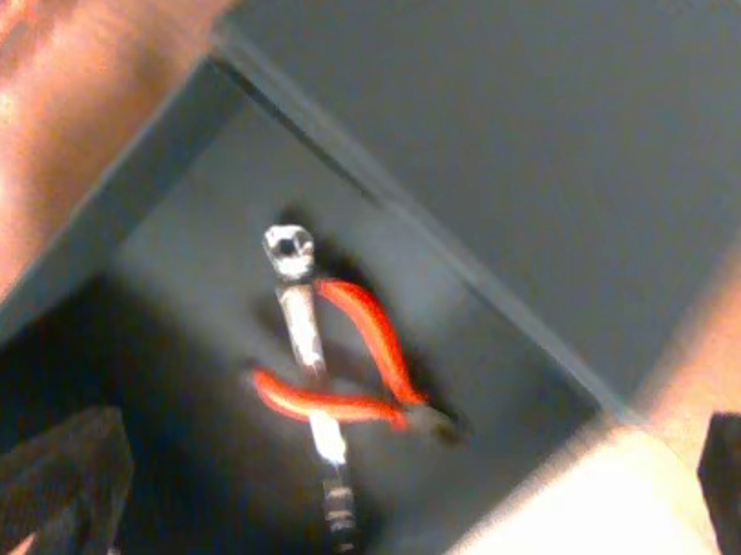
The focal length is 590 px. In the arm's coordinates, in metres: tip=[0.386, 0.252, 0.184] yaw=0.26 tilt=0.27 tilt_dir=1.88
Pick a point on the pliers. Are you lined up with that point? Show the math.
Pliers: pixel (409, 415)
Where the gripper would land: (422, 232)
Error right in the picture ≈ -0.005 m
Error up in the picture ≈ -0.093 m
Picture right, in the arm's axes = (cos(yaw), sin(yaw)) = (cos(0.26), sin(0.26)) = (0.966, 0.257)
Picture up, in the arm's axes = (-sin(yaw), cos(yaw)) = (-0.257, 0.966)
Move = error right · picture right + error up · picture up = -0.005 · (0.966, 0.257) + (-0.093) · (-0.257, 0.966) = (0.019, -0.091) m
New position = tip + move = (0.386, 0.252) + (0.019, -0.091) = (0.405, 0.161) m
Length of the move = √(0.019² + (-0.091)²) = 0.093 m
Lined up (within 0.02 m)? 0.093 ≥ 0.02, so no
